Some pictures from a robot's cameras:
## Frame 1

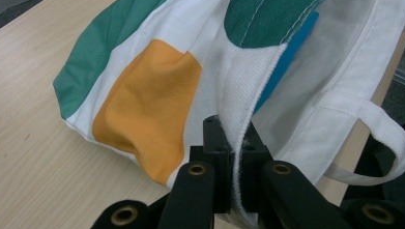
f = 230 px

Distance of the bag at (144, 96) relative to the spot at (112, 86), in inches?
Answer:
2.2 inches.
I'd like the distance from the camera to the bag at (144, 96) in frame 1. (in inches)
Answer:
10.0 inches.
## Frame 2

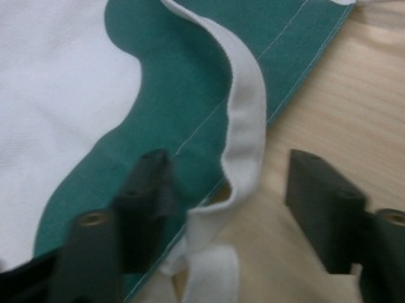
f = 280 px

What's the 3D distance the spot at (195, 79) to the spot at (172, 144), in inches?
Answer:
1.9 inches.
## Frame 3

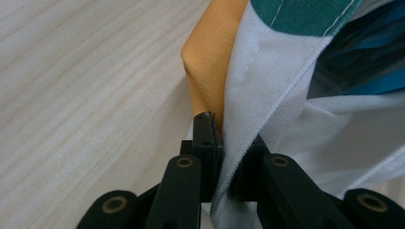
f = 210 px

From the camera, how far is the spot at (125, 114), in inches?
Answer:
5.0 inches.
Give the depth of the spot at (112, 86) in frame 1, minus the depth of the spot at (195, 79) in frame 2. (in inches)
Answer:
4.3 inches.
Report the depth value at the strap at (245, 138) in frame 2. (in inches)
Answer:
5.2 inches.
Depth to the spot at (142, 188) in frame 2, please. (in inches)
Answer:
3.0 inches.
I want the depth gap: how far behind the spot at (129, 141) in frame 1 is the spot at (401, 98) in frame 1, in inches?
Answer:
35.5 inches.
